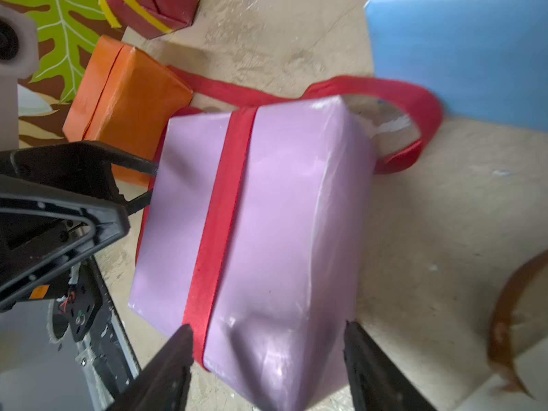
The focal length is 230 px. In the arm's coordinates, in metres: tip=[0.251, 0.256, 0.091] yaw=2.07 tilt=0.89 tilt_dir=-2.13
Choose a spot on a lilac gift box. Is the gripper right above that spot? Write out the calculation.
Lilac gift box: pixel (285, 297)
Going straight down, the gripper lands at: (271, 335)
Error right in the picture ≈ 0.008 m
Error up in the picture ≈ 0.014 m
Picture right, in the arm's axes = (cos(yaw), sin(yaw)) = (cos(2.07), sin(2.07)) = (-0.479, 0.878)
Picture up, in the arm's axes = (-sin(yaw), cos(yaw)) = (-0.878, -0.479)
Move = error right · picture right + error up · picture up = 0.008 · (-0.479, 0.878) + 0.014 · (-0.878, -0.479) = (-0.016, 0.000) m
New position = tip + move = (0.251, 0.256) + (-0.016, 0.000) = (0.235, 0.256) m
Length of the move = √((-0.016)² + 0.000²) = 0.016 m
Lined up (within 0.02 m)? 0.016 < 0.02, so yes
